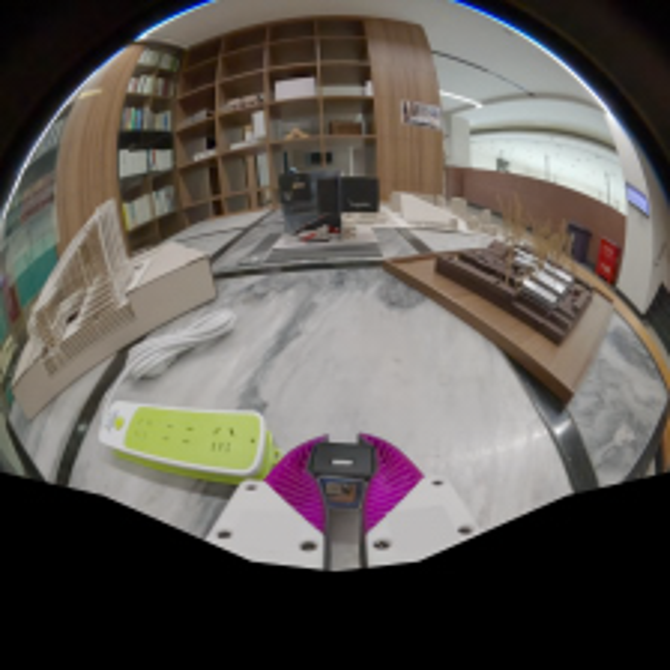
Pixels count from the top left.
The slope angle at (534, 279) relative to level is 5°.
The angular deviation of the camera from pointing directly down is 54°.
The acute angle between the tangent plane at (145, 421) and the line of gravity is 89°.
